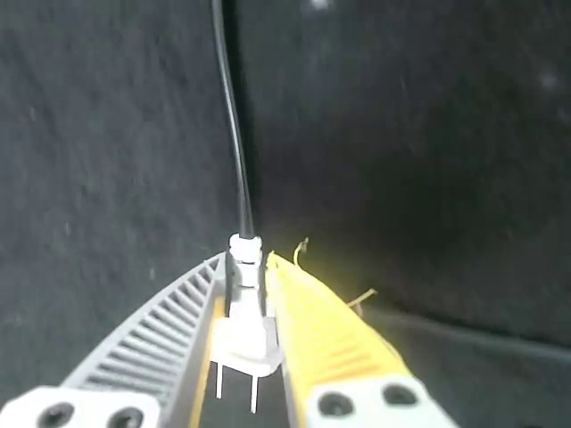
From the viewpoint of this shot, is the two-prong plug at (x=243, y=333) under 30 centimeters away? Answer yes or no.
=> Yes
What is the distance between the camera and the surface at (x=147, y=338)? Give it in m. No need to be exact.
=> About 0.09 meters
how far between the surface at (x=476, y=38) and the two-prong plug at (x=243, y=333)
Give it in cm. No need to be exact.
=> About 10 centimeters
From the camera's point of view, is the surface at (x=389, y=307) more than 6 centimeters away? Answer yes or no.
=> Yes
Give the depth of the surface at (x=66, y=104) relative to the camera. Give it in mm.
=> About 115 millimeters
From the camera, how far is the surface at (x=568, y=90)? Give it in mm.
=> About 103 millimeters
